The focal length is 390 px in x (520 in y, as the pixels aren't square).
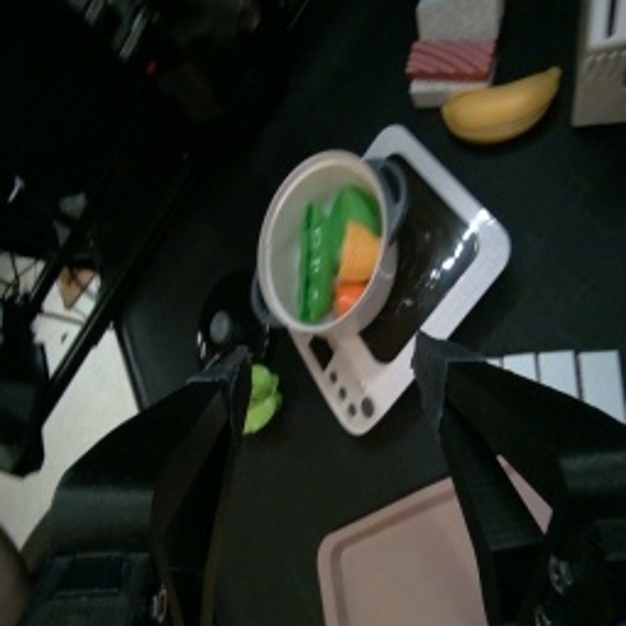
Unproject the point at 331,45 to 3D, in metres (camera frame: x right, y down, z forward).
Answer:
(0.020, -0.241, 0.463)

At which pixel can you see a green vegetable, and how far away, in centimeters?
(324, 248), 32.1 centimeters

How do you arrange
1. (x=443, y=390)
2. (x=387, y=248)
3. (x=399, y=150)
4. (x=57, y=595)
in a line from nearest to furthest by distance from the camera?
(x=57, y=595)
(x=443, y=390)
(x=387, y=248)
(x=399, y=150)

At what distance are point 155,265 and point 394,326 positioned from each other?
0.365 m

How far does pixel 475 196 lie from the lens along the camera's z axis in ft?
1.100

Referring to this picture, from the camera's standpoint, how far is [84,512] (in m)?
0.070

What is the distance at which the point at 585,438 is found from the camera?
2.97 inches

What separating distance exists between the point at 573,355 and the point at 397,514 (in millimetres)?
156

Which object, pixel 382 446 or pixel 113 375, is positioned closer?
pixel 382 446

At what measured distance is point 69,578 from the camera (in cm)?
6.8

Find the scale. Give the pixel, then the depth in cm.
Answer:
(404,272), 33.0 cm

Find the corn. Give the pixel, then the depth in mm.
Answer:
(360, 257), 307 mm

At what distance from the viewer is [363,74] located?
0.428 metres

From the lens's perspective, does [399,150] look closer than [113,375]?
Yes

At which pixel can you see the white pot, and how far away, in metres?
(338, 228), 0.318 metres

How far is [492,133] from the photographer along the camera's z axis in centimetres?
32.3

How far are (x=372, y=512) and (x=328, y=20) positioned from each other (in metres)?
0.427

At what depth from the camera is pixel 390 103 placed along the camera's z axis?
0.401 meters

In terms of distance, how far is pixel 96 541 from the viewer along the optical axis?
70 millimetres

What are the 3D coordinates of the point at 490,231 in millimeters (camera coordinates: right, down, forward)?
(139, -48, 303)

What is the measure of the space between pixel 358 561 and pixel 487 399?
0.262 metres
